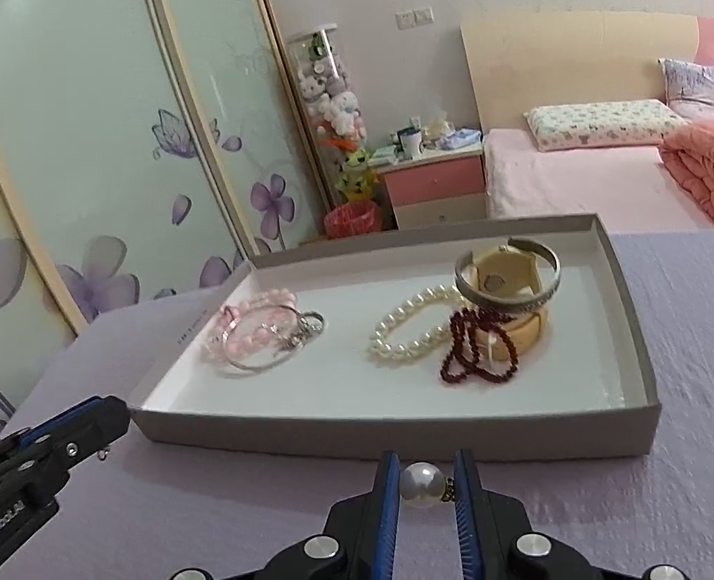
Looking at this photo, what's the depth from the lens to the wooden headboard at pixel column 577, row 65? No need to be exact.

161 centimetres

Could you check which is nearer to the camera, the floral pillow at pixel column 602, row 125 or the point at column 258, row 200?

The floral pillow at pixel column 602, row 125

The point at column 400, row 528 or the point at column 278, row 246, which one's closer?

The point at column 400, row 528

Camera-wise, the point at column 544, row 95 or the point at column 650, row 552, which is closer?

The point at column 650, row 552

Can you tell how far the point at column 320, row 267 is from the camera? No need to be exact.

39 centimetres

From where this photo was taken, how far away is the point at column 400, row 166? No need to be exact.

183 centimetres

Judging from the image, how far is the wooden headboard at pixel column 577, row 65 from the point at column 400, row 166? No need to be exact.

95 centimetres

